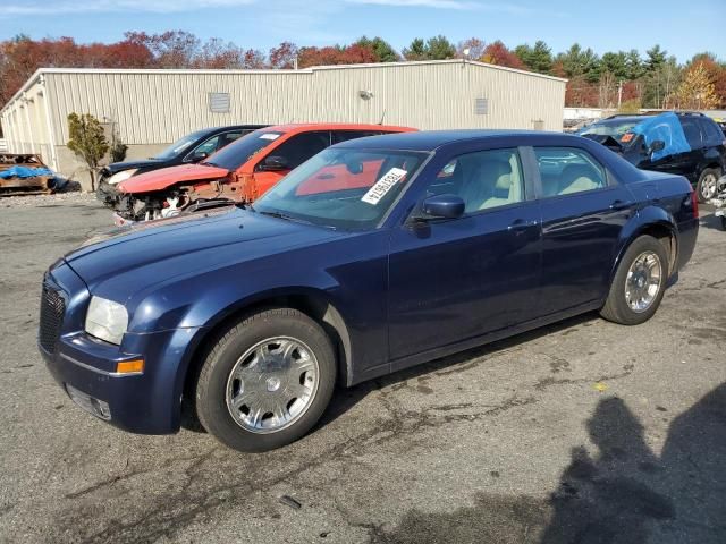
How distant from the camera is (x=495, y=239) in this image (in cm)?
389

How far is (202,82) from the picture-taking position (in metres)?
20.8

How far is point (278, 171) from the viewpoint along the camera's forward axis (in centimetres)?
816

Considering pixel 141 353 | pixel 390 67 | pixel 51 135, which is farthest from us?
pixel 390 67

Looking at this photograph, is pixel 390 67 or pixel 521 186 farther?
pixel 390 67

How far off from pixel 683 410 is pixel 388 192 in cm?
220

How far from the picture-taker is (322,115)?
2339 centimetres

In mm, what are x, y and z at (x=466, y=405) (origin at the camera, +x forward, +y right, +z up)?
(3744, 638, -819)

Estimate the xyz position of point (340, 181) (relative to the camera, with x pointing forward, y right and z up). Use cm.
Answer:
(439, -16, 65)

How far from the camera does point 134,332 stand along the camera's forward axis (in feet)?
9.24

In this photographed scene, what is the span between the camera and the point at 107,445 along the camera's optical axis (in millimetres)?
3322

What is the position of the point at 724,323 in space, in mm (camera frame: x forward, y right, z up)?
(5176, 3070, -439)

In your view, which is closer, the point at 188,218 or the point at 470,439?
the point at 470,439

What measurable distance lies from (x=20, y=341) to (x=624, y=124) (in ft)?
38.4

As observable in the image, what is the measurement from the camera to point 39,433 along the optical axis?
11.3 feet

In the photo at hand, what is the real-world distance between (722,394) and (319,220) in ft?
9.06

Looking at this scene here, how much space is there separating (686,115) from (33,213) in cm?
1379

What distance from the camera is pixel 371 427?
3490 mm

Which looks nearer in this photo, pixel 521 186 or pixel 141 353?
pixel 141 353

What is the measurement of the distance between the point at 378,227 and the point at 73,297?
1.65 m

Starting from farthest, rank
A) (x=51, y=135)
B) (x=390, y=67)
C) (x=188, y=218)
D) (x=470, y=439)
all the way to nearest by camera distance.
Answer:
(x=390, y=67)
(x=51, y=135)
(x=188, y=218)
(x=470, y=439)

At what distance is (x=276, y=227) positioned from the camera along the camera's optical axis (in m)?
3.67

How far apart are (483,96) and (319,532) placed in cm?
2706
